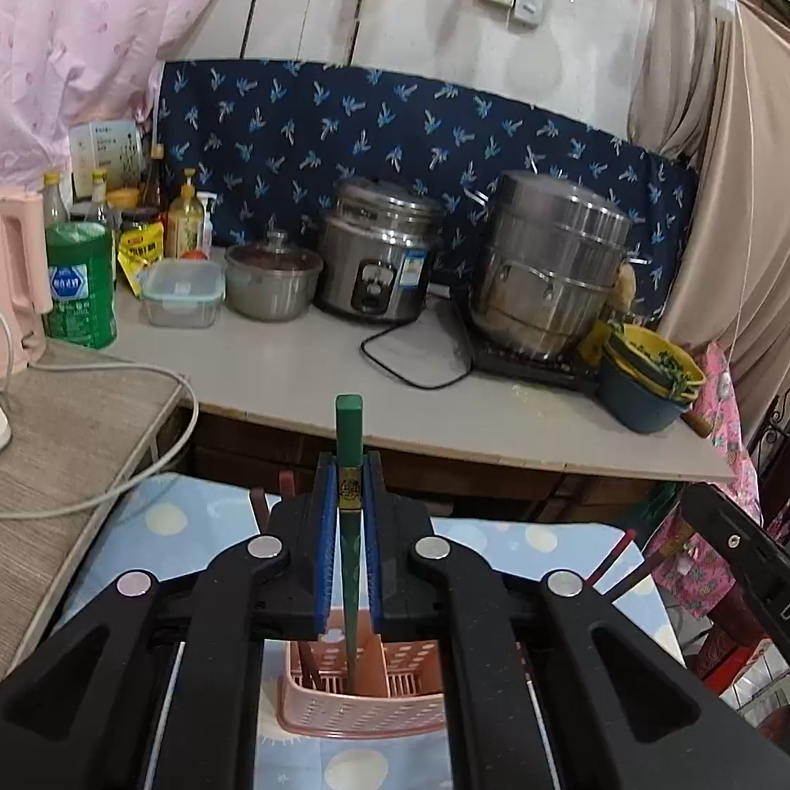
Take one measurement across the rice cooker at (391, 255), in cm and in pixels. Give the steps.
Actual span ≈ 22.4 cm
Endpoints: (321, 236), (431, 267)
Apparent span = √((431 - 321)² + (267 - 236)²) = 114 px
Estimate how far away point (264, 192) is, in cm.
103.3
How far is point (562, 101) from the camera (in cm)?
91.4
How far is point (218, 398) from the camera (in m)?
0.572
